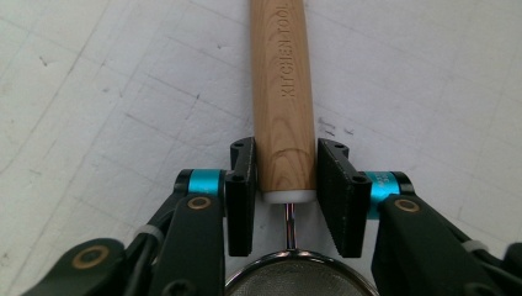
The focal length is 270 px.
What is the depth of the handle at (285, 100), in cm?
9.2
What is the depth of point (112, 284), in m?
0.05
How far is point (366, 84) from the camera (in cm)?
11.8
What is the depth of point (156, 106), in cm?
11.5
